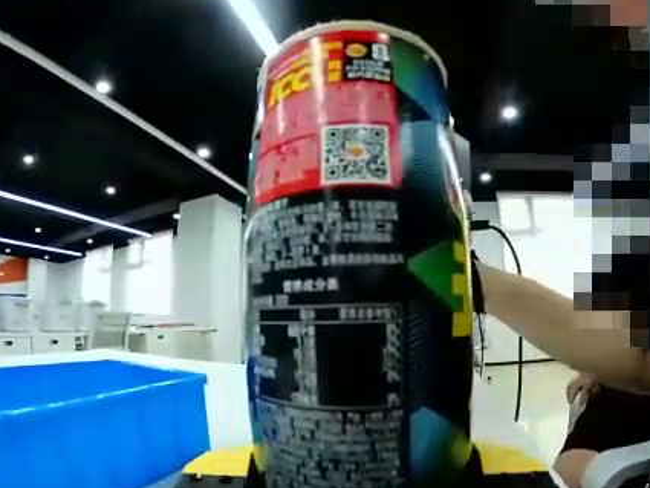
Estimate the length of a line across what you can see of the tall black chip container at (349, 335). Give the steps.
Physical size ≈ 5.6 cm
Edges: (247, 340), (471, 334)
Apparent size = √((471 - 247)² + (340 - 334)²) = 224 px
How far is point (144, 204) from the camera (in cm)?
418.0
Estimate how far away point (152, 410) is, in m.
0.182
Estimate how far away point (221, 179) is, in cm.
395.8
